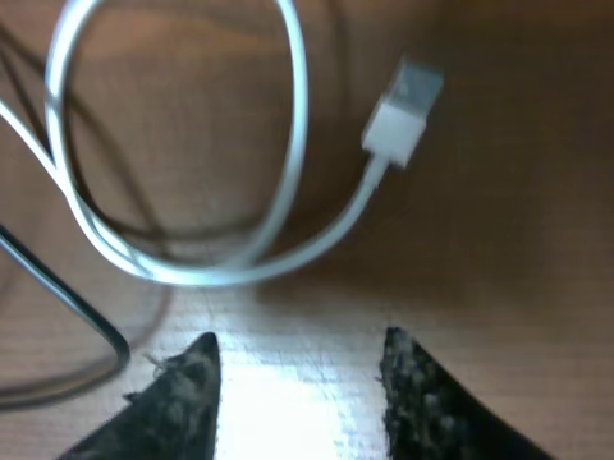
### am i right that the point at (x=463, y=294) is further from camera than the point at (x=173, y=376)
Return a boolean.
true

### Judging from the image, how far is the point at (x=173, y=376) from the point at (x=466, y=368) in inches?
3.5 inches

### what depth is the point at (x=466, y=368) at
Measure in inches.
4.9 inches

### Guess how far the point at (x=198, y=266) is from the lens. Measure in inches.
5.0 inches

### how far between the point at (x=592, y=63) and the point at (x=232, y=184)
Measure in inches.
4.3 inches

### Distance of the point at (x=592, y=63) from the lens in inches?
4.6 inches

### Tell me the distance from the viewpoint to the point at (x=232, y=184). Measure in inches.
4.9 inches

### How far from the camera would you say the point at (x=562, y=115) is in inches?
4.7 inches

